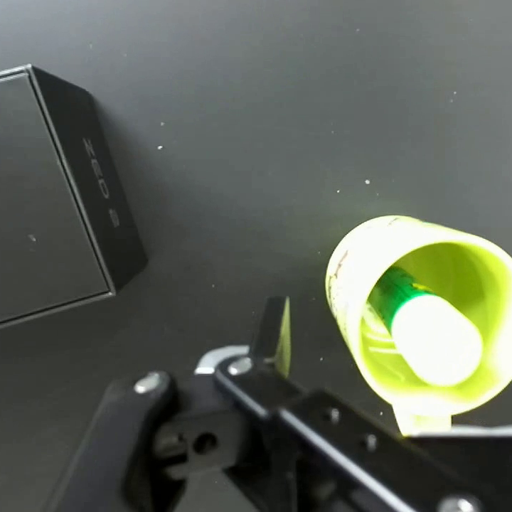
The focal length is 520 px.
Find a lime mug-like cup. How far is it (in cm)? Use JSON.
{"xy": [456, 262], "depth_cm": 29.3}
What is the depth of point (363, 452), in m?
0.083
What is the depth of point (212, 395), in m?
0.113
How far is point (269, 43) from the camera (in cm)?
29.4
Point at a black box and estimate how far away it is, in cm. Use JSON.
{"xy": [7, 235], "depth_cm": 21.9}
